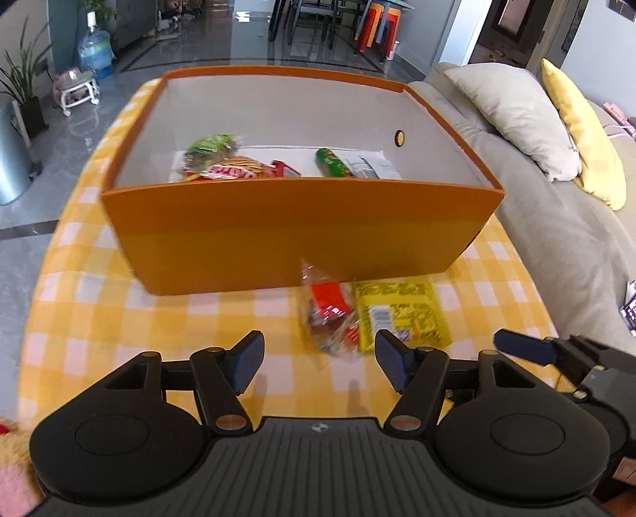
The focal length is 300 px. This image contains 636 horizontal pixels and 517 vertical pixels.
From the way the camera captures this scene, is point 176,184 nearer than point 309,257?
Yes

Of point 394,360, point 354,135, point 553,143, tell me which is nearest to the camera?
point 394,360

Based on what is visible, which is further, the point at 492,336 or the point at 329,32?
the point at 329,32

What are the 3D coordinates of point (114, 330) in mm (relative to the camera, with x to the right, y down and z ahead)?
(-166, 52, 194)

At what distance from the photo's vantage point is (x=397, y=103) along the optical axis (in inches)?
13.18

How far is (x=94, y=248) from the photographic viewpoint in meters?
0.23

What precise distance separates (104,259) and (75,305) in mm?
54

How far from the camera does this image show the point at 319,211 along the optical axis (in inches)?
7.16

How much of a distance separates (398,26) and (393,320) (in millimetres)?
2822

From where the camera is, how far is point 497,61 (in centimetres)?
225.5

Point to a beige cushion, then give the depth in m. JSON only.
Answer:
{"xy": [517, 115], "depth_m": 0.528}

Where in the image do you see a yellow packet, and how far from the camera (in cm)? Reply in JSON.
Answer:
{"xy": [402, 314], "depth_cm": 23.9}

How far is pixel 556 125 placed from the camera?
0.52 meters

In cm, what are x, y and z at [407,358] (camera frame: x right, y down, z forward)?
(3.3, 3.5, 10.6)

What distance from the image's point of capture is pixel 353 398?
0.21 meters

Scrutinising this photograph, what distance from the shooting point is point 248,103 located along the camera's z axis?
0.993 feet

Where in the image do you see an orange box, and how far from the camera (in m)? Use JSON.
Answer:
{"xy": [294, 227], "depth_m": 0.189}

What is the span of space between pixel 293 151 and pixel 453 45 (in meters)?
2.23

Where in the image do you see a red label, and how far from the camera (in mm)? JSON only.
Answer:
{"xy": [330, 314], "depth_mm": 197}

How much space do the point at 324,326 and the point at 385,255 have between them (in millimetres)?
83

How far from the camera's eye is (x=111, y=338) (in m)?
0.19
